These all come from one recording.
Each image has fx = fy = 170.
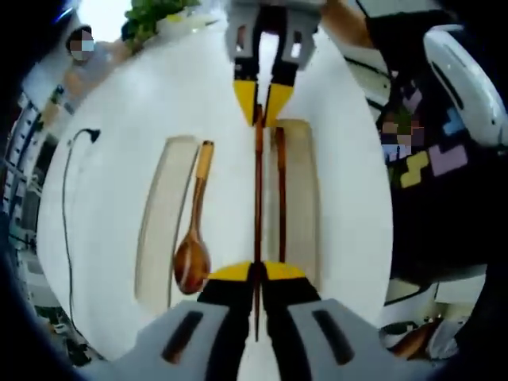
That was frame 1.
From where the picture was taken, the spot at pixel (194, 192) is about 18.0cm away.
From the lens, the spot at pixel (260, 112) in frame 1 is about 15.7cm away.
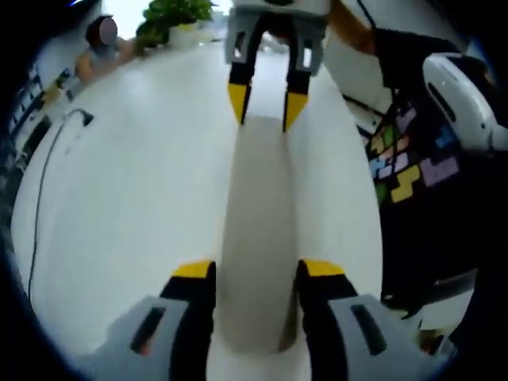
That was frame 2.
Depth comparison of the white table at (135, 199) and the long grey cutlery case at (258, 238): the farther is the white table.
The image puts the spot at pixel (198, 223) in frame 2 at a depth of 14.6cm.
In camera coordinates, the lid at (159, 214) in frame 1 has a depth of 18.0cm.
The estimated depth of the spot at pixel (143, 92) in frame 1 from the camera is 28.0cm.
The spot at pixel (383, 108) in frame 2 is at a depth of 172.9cm.
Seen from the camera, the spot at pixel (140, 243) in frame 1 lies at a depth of 16.6cm.
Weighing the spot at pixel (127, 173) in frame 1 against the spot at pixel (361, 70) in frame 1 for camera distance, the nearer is the spot at pixel (127, 173) in frame 1.
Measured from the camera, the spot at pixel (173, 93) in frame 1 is 26.1cm away.
